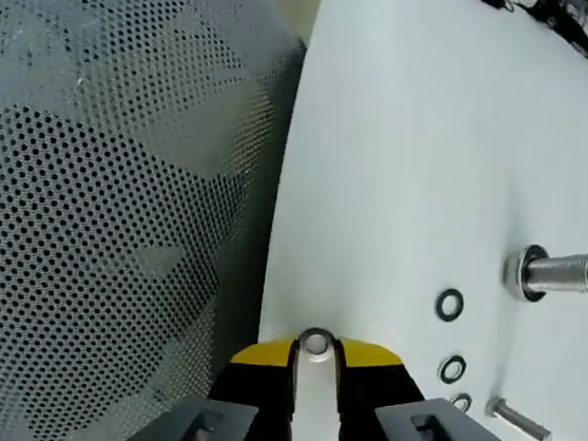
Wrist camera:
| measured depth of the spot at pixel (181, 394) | 111 mm. |
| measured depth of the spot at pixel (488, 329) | 114 mm. |
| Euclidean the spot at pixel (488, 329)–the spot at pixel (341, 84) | 184 mm. |
